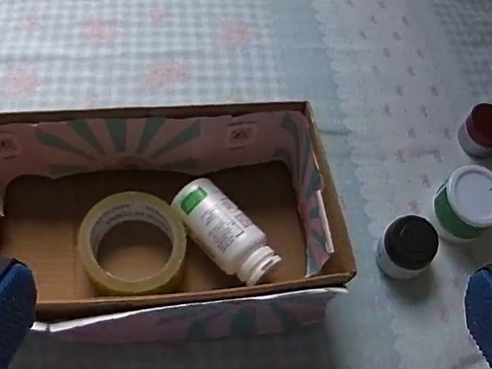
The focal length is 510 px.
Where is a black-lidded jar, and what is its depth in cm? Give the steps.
Position in the image: (407, 246)
Edge pixels: (388, 276), (426, 219)
Size in the image = √((426 − 388)² + (276 − 219)²) = 69 px
Real size ≈ 6.5 cm
Distance from the camera = focal length × real size ÷ size in the image = 510 × 6.5 ÷ 69 = 48.0 cm
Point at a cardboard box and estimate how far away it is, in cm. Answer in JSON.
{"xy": [28, 178], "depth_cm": 48.3}
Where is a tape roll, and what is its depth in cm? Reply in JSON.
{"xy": [120, 208], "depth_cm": 45.6}
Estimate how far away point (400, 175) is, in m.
0.544
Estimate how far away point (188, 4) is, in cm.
65.9
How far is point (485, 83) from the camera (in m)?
0.636
